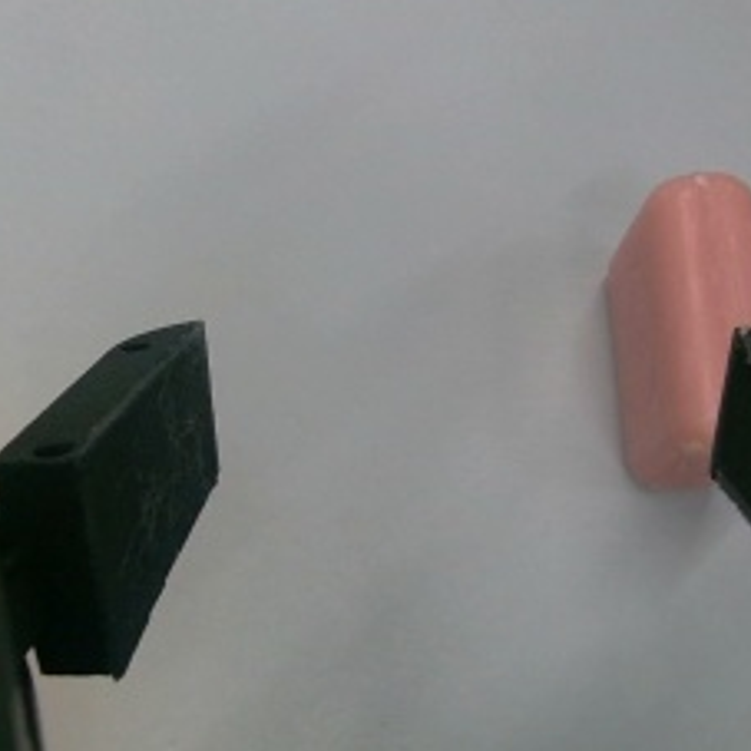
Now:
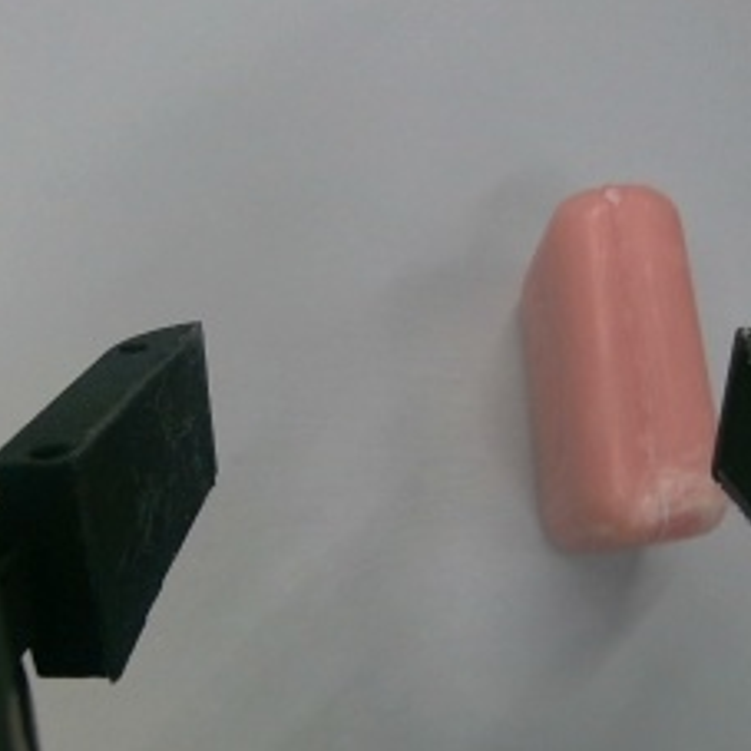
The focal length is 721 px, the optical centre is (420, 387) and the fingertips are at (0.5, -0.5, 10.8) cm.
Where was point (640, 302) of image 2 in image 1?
[725, 266]
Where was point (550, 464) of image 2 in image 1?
[637, 408]
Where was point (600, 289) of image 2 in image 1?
[692, 254]
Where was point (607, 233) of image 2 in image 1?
[697, 210]
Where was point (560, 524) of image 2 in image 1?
[643, 460]
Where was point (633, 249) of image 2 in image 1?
[719, 224]
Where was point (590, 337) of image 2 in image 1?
[683, 292]
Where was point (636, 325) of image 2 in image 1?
[722, 284]
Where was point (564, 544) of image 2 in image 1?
[645, 479]
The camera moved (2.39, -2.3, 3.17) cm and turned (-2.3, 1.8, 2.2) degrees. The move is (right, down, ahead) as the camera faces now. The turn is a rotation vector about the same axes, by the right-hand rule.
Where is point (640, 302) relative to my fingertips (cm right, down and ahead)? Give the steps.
Match in image 1: (725, 266)
Lens distortion: small
Corrected for the turn = (725, 266) rotated by (2.3, -1.8, -2.2) degrees = (696, 227)
Disparity in y = 227 - 302 = -75 px
Pixels from centre = 227 - 387 = -160 px
Depth = (focal length · move down - pixels from centre · move ahead) / disparity = (721 · (-2.3) - (-160) · 3.17) / (-75) = (-1658.3 - (-507.2)) / (-75) = -1151.1 / (-75) = 15.3 cm
Right of the camera = (x - centre x) · depth / focal length = (640 - 420) · 15.3 / 721 = 4.7 cm
Down from the camera = (y - centre y) · depth / focal length = (302 - 387) · 15.3 / 721 = -1.8 cm
From the fingertips = (right, down, depth) - fingertips = (4.7, -1.8, 15.3) - (0.5, -0.5, 10.8) = (4.2, -1.3, 4.5) cm
If I closed now, would that point be between the fingertips? no
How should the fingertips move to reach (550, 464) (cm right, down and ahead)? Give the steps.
Match in image 1: (637, 408)
Lens distortion: small
Corrected for the turn = (637, 408) rotated by (2.3, -1.8, -2.2) degrees = (613, 371)
Disparity in y = 371 - 464 = -93 px
Pixels from centre = 371 - 387 = -16 px
Depth = (focal length · move down - pixels from centre · move ahead) / disparity = (721 · (-2.3) - (-16) · 3.17) / (-93) = (-1658.3 - (-50.72)) / (-93) = -1607.58 / (-93) = 17.3 cm
Right of the camera = (x - centre x) · depth / focal length = (550 - 420) · 17.3 / 721 = 3.1 cm
Down from the camera = (y - centre y) · depth / focal length = (464 - 387) · 17.3 / 721 = 1.8 cm
From the fingertips = (right, down, depth) - fingertips = (3.1, 1.8, 17.3) - (0.5, -0.5, 10.8) = (2.6, 2.3, 6.5) cm
If I closed now, would that point be between the fingertips? no
